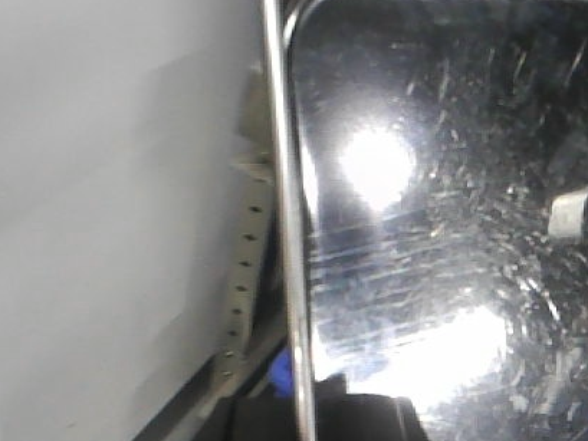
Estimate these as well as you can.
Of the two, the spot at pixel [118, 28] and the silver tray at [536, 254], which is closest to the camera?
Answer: The silver tray at [536, 254].
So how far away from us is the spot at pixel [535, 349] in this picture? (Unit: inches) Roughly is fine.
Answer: About 7 inches.
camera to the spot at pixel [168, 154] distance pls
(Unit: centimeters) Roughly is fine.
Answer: About 78 centimeters.
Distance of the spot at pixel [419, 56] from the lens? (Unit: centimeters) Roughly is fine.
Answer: About 18 centimeters.
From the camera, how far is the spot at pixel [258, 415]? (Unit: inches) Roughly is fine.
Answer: About 4 inches.
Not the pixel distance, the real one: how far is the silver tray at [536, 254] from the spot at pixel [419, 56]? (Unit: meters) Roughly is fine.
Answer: About 0.06 meters.
